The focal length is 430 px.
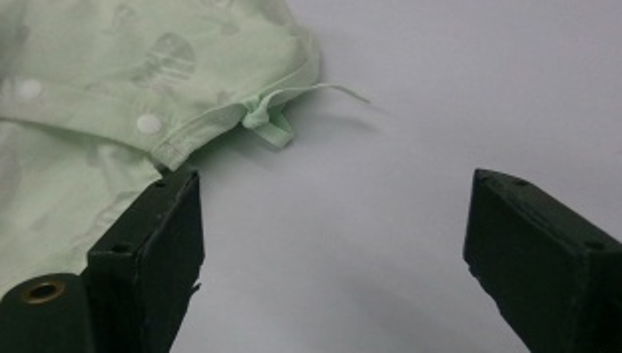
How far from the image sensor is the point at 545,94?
0.630ft

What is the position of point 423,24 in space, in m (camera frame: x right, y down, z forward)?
(0.059, -0.080, 0.229)

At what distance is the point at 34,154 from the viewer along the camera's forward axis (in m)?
0.160

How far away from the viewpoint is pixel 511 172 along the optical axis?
0.170 meters

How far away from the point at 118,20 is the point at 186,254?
13.7cm

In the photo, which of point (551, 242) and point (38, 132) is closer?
point (551, 242)

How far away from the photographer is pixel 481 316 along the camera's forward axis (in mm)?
140

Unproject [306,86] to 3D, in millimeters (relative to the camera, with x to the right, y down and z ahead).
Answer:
(-2, -39, 189)

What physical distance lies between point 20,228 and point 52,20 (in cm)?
8.7

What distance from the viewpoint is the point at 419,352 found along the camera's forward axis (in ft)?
0.444

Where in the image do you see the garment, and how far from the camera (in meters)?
[124, 80], 0.173 meters

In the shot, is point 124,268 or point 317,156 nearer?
point 124,268

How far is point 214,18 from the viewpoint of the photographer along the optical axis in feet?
0.619

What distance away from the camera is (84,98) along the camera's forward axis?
16.5cm

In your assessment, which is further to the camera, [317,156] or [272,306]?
[317,156]

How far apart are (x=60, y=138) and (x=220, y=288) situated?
8.4 cm

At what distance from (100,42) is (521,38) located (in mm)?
196

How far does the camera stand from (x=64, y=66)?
0.559ft
